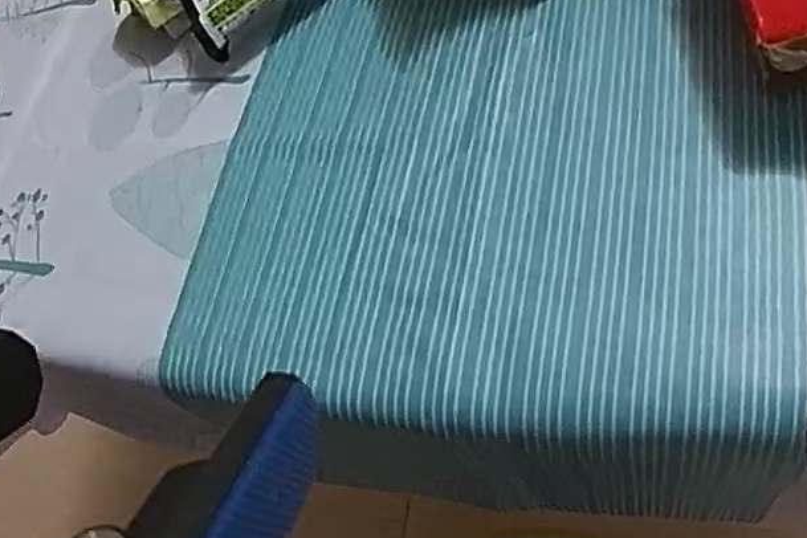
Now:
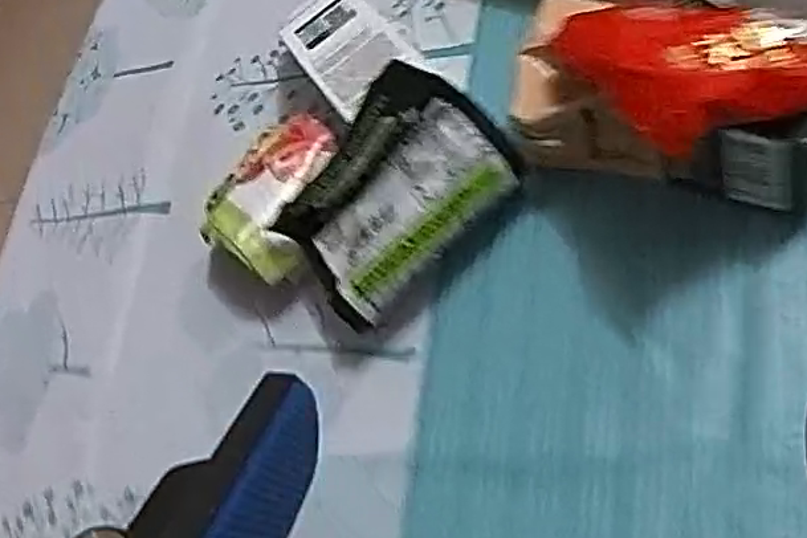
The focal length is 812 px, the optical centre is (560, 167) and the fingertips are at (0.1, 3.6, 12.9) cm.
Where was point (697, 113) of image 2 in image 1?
out of view
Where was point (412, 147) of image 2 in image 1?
out of view
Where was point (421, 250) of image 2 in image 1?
out of view
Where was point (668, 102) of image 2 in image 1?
out of view
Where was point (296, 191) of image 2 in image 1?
out of view
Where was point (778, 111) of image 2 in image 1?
out of view
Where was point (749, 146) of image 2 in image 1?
out of view
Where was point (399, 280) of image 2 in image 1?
[243, 14]
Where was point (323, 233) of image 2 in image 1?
out of view
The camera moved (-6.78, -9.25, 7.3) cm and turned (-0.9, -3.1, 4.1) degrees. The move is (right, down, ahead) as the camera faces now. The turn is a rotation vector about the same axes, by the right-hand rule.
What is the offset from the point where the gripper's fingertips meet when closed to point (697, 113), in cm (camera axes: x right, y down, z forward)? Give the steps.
Match in image 1: out of view, so can't triangulate
Estimated depth ≈ 19.8 cm
Right of the camera = (x - centre x) × depth / focal length = (697 - 560) × 19.8 / 812 = 3.3 cm
Down from the camera = (y - centre y) × depth / focal length = (113 - 167) × 19.8 / 812 = -1.3 cm
Offset = (right, down, depth) - fingertips = (3.3, -1.3, 19.8) - (0.1, 3.6, 12.9) = (3.2, -4.9, 6.9) cm
Would closing now pinch that exact spot? no
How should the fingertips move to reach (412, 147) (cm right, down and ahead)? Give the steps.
Match in image 1: out of view, so can't triangulate
Estimated depth ≈ 24.9 cm
Right of the camera = (x - centre x) × depth / focal length = (412 - 560) × 24.9 / 812 = -4.5 cm
Down from the camera = (y - centre y) × depth / focal length = (147 - 167) × 24.9 / 812 = -0.6 cm
Offset = (right, down, depth) - fingertips = (-4.5, -0.6, 24.9) - (0.1, 3.6, 12.9) = (-4.6, -4.2, 12.0) cm
Would closing now pinch that exact spot? no
